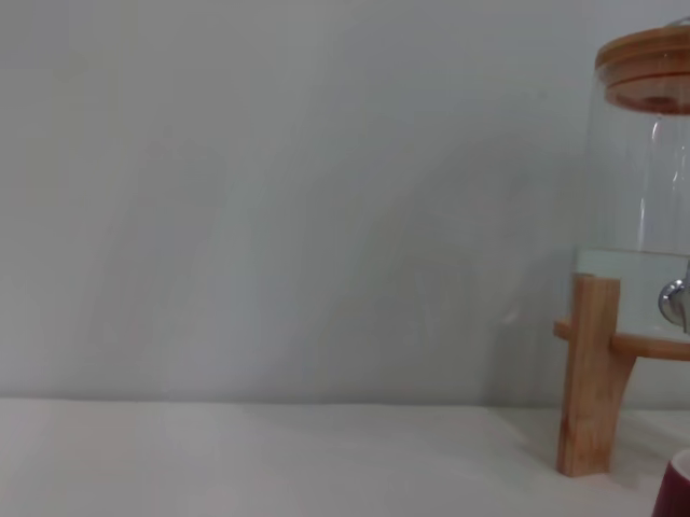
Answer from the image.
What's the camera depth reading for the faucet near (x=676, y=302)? about 44.3 centimetres
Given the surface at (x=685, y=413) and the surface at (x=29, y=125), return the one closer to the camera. the surface at (x=29, y=125)
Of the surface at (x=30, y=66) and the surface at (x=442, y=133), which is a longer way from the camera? the surface at (x=442, y=133)
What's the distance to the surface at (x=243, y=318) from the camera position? about 57.8 centimetres
